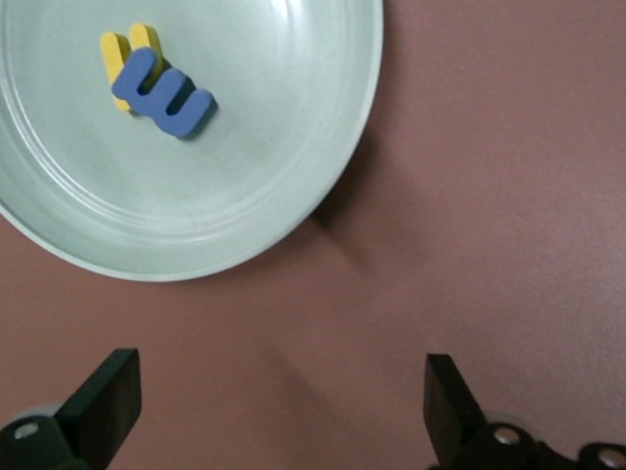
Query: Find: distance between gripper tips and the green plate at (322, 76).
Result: Roughly 115 mm.
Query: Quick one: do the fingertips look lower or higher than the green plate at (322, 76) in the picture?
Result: Lower.
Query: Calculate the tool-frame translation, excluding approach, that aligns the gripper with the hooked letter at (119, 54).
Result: Left: 73 mm; up: 118 mm.
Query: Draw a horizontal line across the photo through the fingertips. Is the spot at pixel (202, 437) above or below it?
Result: Below.
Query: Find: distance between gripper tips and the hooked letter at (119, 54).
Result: Roughly 147 mm.
